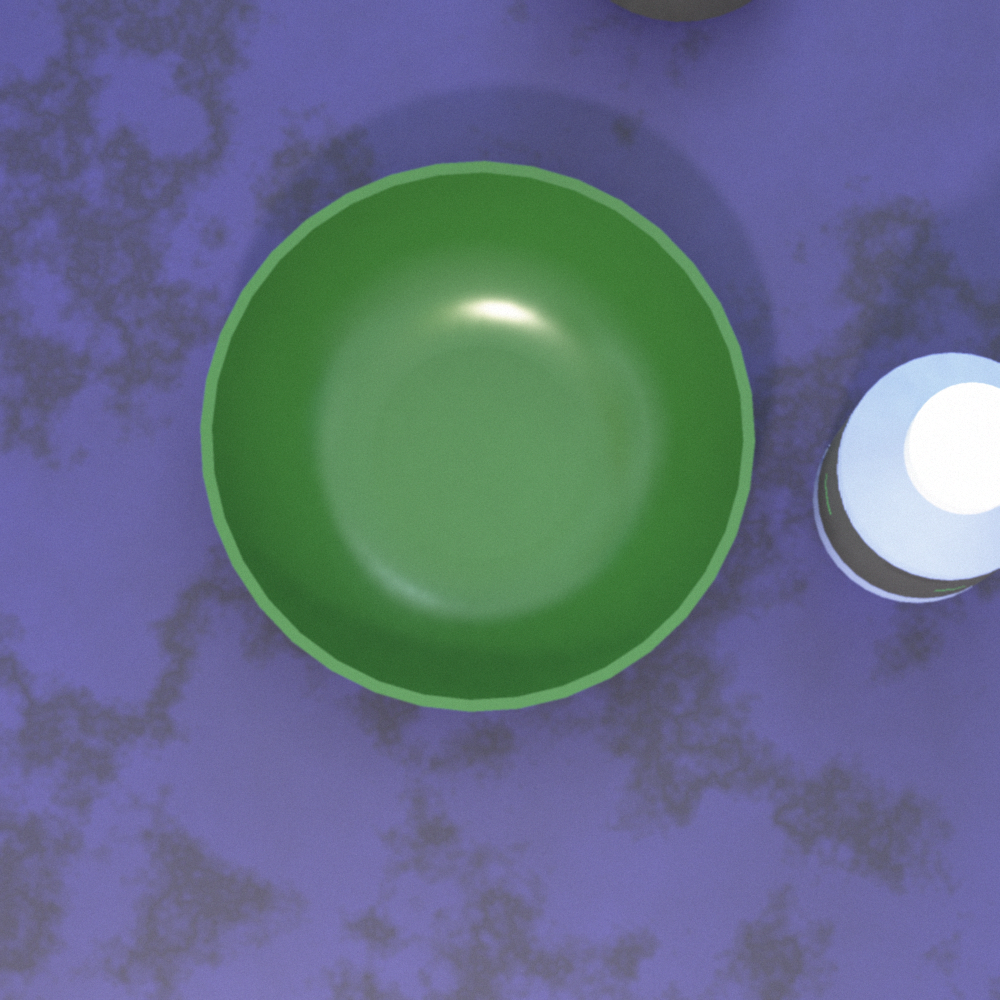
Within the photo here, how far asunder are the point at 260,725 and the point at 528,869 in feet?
0.268

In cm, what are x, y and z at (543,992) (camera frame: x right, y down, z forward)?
(1.2, 13.2, 98.0)

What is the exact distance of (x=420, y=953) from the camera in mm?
982

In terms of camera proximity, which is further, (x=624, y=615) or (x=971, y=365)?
(x=624, y=615)

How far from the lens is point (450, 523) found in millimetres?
990

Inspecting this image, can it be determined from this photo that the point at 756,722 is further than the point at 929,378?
Yes

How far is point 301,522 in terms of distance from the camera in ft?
3.213

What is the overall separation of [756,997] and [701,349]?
6.84 inches

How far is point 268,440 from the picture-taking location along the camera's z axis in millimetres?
977

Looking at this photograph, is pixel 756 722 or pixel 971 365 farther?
pixel 756 722

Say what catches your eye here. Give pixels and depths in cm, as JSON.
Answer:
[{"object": "bowl", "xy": [477, 436], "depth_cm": 99.2}]

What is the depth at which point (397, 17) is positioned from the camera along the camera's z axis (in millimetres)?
1009

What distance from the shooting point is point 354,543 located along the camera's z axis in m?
0.986

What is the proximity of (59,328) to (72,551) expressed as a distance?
0.201 feet

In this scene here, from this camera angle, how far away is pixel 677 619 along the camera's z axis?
947mm

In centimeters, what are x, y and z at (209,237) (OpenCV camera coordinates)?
(-7.9, -7.2, 100.2)

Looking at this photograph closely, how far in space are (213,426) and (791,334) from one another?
16.3 centimetres

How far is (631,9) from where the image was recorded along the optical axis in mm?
1002
